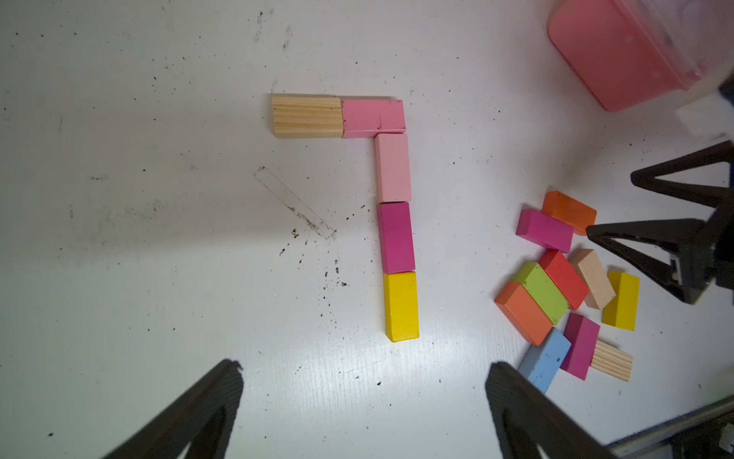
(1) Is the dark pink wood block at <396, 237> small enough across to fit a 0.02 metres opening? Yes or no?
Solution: no
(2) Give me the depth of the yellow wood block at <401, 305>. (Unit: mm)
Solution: Depth: 236 millimetres.
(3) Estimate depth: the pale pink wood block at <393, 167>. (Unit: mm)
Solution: About 240 millimetres from the camera.
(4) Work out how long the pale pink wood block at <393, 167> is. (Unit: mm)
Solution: About 61 millimetres.
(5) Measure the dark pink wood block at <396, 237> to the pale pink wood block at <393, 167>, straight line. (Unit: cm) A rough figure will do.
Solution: I get 6 centimetres.
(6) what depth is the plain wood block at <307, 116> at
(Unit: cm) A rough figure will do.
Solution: Looks like 22 centimetres.
